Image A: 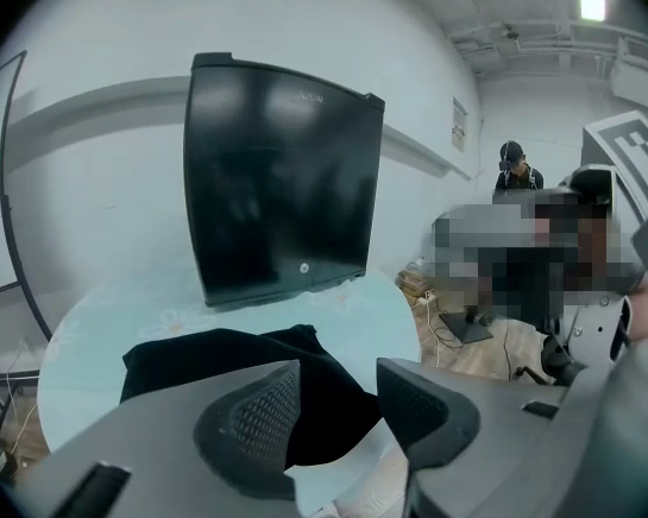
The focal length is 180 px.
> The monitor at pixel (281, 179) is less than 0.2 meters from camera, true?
No.
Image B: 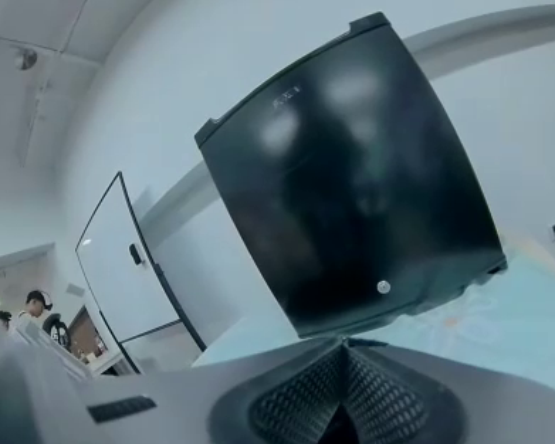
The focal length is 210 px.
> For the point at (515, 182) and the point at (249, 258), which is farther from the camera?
Looking at the point at (515, 182) and the point at (249, 258), the one further back is the point at (249, 258).
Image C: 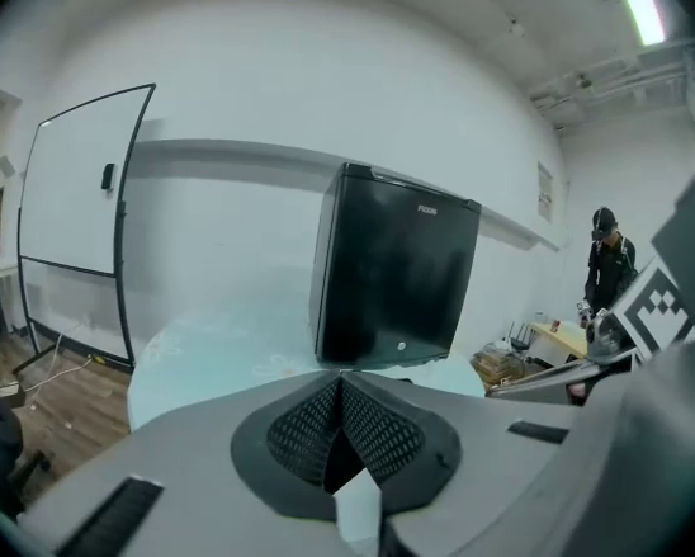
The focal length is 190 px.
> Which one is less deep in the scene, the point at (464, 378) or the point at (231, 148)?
Of the point at (464, 378) and the point at (231, 148), the one in front from the camera's view is the point at (464, 378).
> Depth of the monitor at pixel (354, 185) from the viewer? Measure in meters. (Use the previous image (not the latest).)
The monitor at pixel (354, 185) appears at a camera distance of 0.290 meters.
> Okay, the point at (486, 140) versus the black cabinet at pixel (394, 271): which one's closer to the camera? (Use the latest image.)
Of the point at (486, 140) and the black cabinet at pixel (394, 271), nearest the camera position is the black cabinet at pixel (394, 271).
